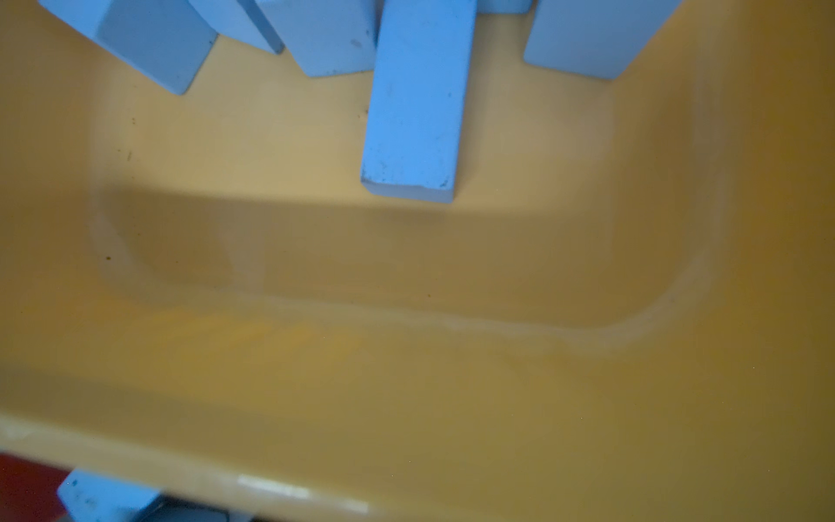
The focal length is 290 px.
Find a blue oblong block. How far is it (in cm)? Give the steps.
Pixel: (415, 109)
Edges: (372, 90), (464, 102)
Span in pixels = sqrt((464 - 372)^2 + (102 - 90)^2) = 93 px
Actual span ≈ 2.8 cm
Distance from the camera = focal length * actual span / span in pixels = 290 * 2.8 / 93 = 8.7 cm
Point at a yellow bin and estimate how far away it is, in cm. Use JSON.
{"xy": [535, 327], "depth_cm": 9.2}
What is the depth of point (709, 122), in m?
0.088
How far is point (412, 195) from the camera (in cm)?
9.6
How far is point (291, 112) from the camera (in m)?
0.111
